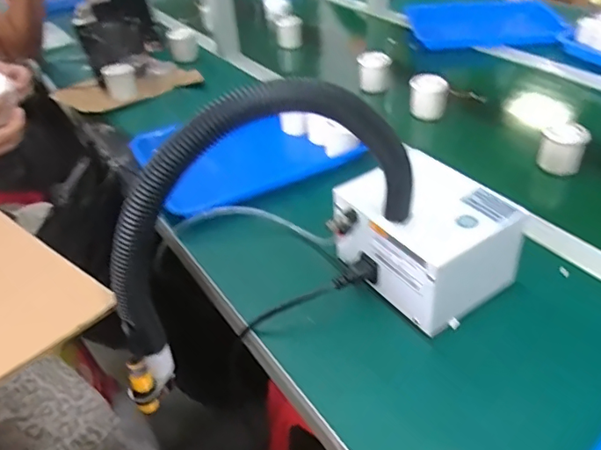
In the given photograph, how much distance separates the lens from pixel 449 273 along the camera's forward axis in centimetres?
50.5

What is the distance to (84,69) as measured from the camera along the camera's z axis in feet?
3.939

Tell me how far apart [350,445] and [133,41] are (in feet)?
2.924

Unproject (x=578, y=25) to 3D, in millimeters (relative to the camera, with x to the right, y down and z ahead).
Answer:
(562, -402, 1070)

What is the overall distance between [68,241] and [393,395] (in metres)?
0.642

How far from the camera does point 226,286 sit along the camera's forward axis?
78.7 cm

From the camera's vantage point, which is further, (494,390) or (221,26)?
(221,26)

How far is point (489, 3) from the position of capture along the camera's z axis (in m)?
1.363

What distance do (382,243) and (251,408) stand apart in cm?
71.3

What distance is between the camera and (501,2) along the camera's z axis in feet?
4.401

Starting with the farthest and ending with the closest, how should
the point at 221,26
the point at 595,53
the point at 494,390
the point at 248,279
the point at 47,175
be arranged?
the point at 47,175, the point at 221,26, the point at 595,53, the point at 248,279, the point at 494,390

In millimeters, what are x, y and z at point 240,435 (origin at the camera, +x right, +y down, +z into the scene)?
(-125, 437, 1101)

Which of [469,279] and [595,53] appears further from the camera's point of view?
[595,53]

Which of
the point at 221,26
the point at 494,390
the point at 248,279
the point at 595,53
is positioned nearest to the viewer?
the point at 494,390

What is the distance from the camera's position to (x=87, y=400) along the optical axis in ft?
2.575

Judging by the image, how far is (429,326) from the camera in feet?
1.769

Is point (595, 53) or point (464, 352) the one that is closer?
point (464, 352)

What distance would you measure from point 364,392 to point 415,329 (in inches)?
3.34

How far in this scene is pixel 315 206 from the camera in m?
0.767

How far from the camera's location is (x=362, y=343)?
562 mm

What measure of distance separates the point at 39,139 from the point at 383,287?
1034 mm

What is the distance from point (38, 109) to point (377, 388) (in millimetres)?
1026

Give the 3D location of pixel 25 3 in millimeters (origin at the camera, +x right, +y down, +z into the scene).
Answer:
(-575, -465, 1110)
